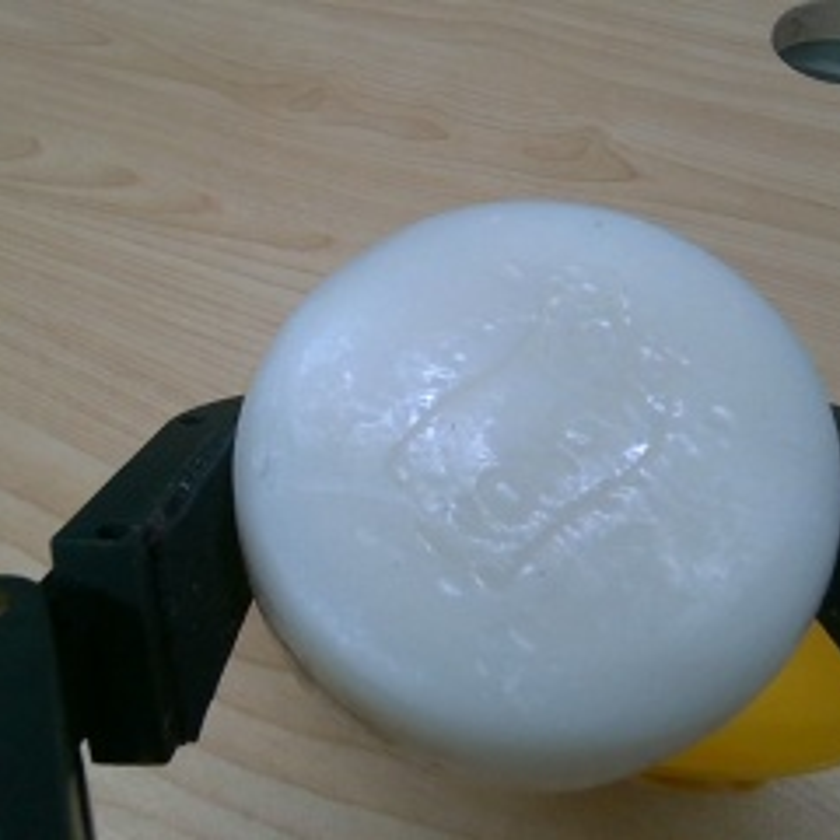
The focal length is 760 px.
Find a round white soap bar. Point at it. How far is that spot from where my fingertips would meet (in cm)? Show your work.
Where the fingertips would meet: at (517, 464), depth ~ 11.2 cm
Round white soap bar: at (537, 446), depth ~ 7.6 cm
Forward = object depth - fingertip depth = 7.6 - 11.2 = -3.6 cm
Right of the fingertips ~ -0.1 cm
Down from the fingertips ~ -0.4 cm
Straight-line distance = sqrt(forward**2 + right**2 + down**2) = sqrt((-3.6)**2 + (-0.1)**2 + (-0.4)**2) = 3.6 cm
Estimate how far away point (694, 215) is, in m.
0.24
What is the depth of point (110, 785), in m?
0.17
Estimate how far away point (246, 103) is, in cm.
28.8
